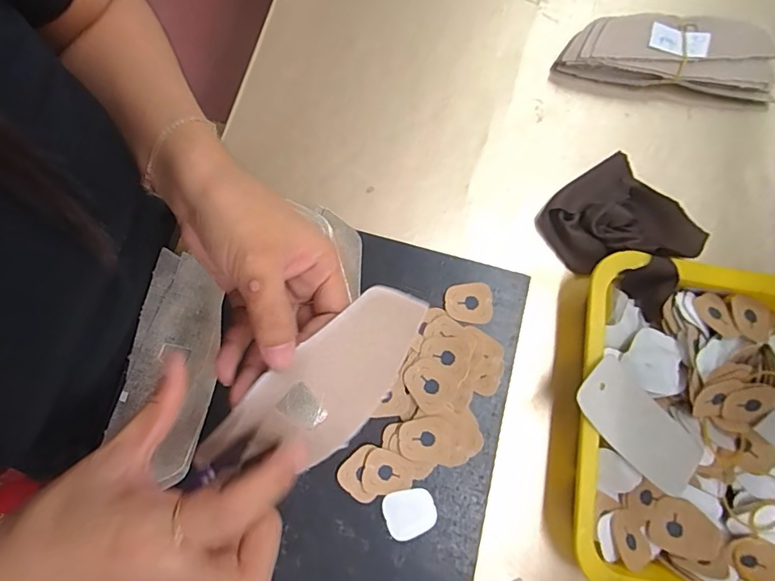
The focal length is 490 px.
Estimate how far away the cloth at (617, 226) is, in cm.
42.2
